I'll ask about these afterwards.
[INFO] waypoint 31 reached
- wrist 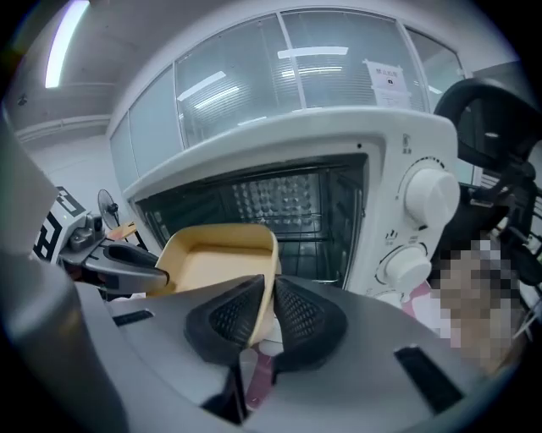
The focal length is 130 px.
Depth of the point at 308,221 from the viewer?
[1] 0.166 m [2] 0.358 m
2
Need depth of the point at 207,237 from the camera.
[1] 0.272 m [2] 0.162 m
2
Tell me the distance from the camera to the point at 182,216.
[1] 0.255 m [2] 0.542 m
1
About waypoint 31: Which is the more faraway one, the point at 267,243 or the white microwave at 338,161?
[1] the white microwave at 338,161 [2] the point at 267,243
2
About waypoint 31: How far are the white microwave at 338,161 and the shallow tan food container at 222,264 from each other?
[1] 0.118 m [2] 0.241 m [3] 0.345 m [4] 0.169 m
4
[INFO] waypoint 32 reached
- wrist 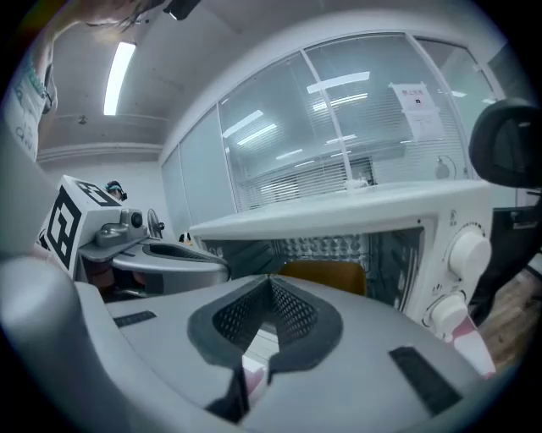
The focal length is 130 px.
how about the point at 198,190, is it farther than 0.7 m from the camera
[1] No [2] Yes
2
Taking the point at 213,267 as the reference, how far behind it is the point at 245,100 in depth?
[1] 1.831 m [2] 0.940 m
2
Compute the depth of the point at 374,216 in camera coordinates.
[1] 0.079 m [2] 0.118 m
1
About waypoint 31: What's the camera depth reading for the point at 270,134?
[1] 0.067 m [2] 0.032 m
1
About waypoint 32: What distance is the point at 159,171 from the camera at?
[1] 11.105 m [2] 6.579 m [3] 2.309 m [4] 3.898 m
3
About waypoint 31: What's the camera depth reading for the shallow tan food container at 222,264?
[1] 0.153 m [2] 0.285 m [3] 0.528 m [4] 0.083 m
1
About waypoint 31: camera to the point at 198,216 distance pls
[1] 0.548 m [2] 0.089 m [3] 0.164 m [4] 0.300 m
4
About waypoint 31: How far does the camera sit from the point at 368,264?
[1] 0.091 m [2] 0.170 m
1
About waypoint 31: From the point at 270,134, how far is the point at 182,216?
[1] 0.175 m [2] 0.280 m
2
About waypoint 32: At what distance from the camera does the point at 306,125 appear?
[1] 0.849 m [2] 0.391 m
1
